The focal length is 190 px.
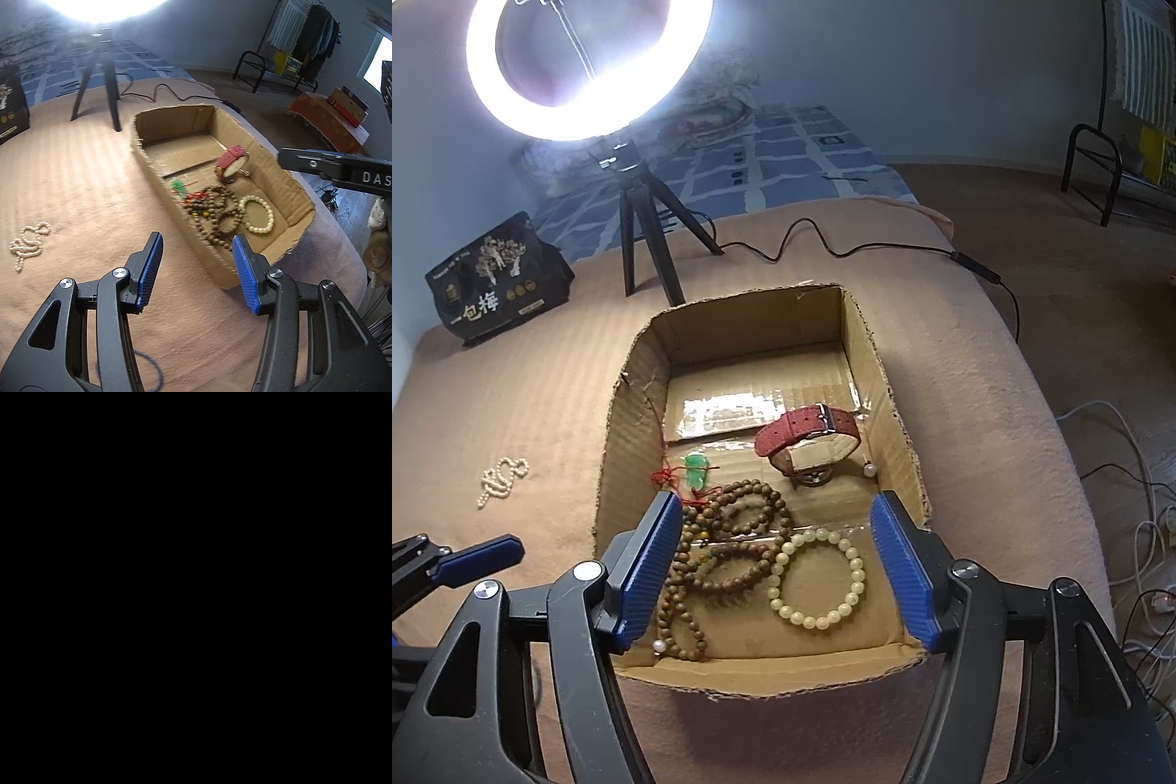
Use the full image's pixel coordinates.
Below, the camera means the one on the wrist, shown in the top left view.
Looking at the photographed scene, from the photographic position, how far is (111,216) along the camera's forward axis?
216 mm

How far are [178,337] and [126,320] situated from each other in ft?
0.48

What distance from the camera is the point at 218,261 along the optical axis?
0.16 m

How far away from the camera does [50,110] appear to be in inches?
12.03

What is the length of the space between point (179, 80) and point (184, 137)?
33.5 centimetres

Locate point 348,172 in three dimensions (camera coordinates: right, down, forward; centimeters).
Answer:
(9.4, -1.4, 8.6)

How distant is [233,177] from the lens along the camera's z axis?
0.30 metres

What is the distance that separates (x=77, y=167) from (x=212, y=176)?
0.706 ft

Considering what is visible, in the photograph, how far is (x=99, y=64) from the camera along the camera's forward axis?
55.0cm

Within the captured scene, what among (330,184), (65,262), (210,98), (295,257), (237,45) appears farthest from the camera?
(237,45)

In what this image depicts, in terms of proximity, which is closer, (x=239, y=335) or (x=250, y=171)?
(x=239, y=335)

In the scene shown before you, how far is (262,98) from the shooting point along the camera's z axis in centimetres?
153.6

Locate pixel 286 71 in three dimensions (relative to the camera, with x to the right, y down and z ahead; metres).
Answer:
(1.037, -1.405, 1.575)

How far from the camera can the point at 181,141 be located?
317 millimetres

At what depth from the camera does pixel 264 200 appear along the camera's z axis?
0.28 meters

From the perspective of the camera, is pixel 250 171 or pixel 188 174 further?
pixel 250 171

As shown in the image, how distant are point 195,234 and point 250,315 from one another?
0.13 meters
